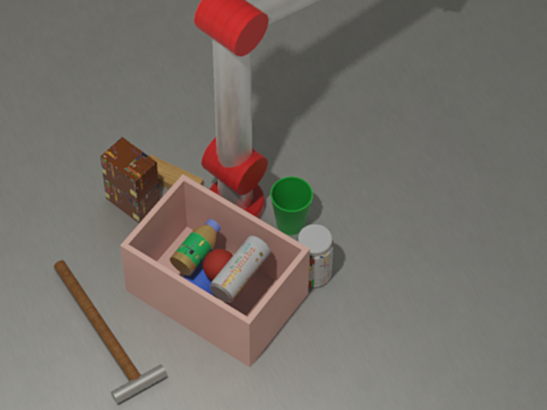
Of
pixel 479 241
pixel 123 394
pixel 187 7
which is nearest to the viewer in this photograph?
pixel 123 394

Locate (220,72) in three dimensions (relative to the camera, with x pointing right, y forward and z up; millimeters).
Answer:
(-95, 3088, 240)

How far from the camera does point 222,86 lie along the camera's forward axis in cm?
312.2

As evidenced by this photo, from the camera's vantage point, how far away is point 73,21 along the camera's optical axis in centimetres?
377.6

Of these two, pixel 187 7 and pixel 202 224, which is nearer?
pixel 202 224

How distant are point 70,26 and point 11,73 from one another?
0.580 feet

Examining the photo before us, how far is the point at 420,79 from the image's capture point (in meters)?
3.693

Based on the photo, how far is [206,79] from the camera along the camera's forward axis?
145.24 inches

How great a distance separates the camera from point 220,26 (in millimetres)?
2972

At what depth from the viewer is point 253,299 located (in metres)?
3.386

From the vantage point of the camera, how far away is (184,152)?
358.4 cm

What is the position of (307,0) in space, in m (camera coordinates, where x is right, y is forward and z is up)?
(0.061, 3.102, 0.371)

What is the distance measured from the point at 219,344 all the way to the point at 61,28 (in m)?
0.875

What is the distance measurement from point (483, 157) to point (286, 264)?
526 millimetres

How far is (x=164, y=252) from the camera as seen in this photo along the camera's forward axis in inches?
135.55

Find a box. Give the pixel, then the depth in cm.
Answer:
(130,179), 336.5 cm

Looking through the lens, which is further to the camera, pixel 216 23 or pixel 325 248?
pixel 325 248

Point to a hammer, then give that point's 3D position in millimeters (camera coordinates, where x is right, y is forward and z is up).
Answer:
(110, 341), at (-314, 3307, -263)

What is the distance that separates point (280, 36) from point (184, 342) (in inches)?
31.05
